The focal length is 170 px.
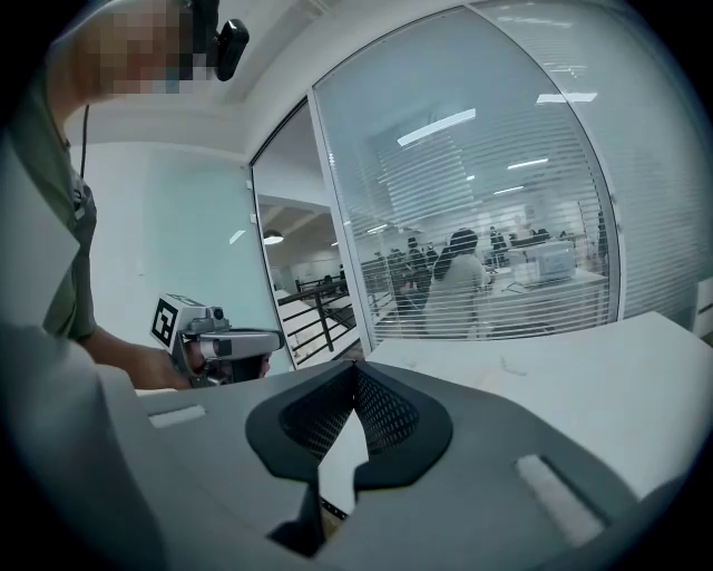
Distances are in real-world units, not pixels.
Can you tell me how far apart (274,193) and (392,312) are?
1.55 metres

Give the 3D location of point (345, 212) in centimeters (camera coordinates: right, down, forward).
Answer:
(-5.3, -32.5, 76.1)

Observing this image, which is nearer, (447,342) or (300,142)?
(447,342)

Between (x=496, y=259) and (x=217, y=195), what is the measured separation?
1839 millimetres

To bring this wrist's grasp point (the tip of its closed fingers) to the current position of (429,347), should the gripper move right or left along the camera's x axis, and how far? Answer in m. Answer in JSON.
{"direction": "right", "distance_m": 0.273}

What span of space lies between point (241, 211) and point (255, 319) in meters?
0.93

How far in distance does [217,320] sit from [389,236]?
2.070 ft

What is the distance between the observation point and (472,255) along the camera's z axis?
1.670ft

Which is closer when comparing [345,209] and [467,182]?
[467,182]

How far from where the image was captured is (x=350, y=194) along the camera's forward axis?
28.93 inches

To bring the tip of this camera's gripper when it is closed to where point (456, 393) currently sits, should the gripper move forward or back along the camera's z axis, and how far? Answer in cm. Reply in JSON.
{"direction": "back", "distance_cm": 4.8}

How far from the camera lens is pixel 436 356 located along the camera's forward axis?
0.50 metres

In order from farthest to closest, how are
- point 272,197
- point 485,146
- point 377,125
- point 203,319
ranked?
point 272,197
point 377,125
point 485,146
point 203,319

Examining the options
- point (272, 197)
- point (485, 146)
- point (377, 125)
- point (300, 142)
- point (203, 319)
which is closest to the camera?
point (203, 319)

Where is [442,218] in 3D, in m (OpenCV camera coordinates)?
(0.308, -0.227, 0.546)

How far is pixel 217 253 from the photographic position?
3.528 feet

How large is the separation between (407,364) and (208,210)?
5.443ft

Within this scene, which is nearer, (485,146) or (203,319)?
(203,319)

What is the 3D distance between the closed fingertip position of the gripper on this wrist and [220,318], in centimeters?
22.8

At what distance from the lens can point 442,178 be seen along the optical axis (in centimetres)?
51.4

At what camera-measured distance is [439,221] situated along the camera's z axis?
21.91 inches

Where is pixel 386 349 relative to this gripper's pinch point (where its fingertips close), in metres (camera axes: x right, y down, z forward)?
(0.123, 0.222, 0.538)

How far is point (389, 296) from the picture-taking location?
2.387ft

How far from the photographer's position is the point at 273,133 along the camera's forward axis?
3.287ft

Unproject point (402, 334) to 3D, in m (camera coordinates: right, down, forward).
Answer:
(0.201, 0.232, 0.710)

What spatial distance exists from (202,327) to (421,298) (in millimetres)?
660

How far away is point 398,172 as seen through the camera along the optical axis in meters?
0.60
